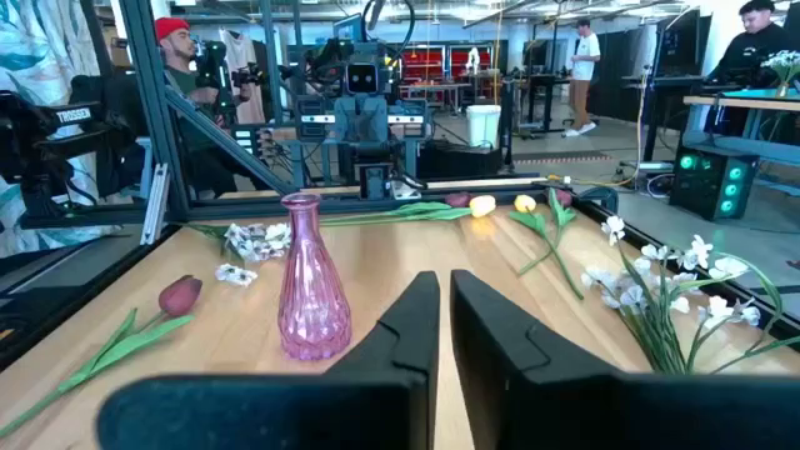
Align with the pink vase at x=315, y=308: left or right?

left

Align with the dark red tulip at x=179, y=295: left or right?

left

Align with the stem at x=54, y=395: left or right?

left

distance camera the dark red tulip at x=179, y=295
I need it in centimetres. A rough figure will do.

around 44cm

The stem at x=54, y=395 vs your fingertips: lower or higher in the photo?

lower

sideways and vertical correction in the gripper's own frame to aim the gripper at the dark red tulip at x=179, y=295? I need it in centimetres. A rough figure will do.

25cm to the left, 17cm down

